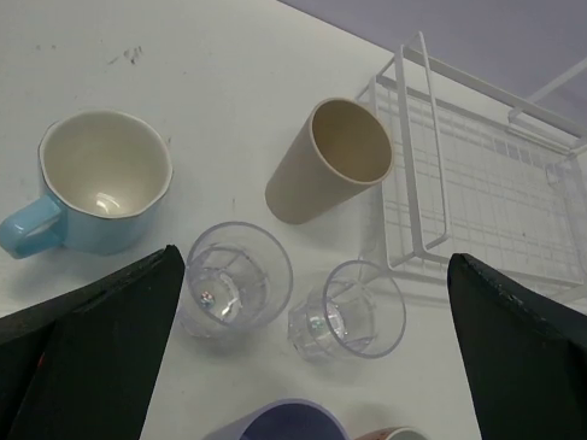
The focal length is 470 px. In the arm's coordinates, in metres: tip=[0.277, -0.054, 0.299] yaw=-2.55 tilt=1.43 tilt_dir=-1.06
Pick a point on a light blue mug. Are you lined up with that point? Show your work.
Light blue mug: at (99, 180)
Going straight down, the gripper lands at: (138, 386)
Gap right in the picture: about -0.069 m
Gap up in the picture: about 0.145 m
Picture right, in the arm's axes = (cos(yaw), sin(yaw)) = (cos(-2.55), sin(-2.55)) = (-0.830, -0.558)
Picture up, in the arm's axes = (-sin(yaw), cos(yaw)) = (0.558, -0.830)
Move = gap right * picture right + gap up * picture up = -0.069 * (-0.830, -0.558) + 0.145 * (0.558, -0.830) = (0.138, -0.082) m
Goal = tip + move = (0.277, -0.054) + (0.138, -0.082) = (0.415, -0.136) m
Length of the move = sqrt(0.138^2 + (-0.082)^2) = 0.161 m
Lined up (within 0.02 m)? 0.161 >= 0.02, so no
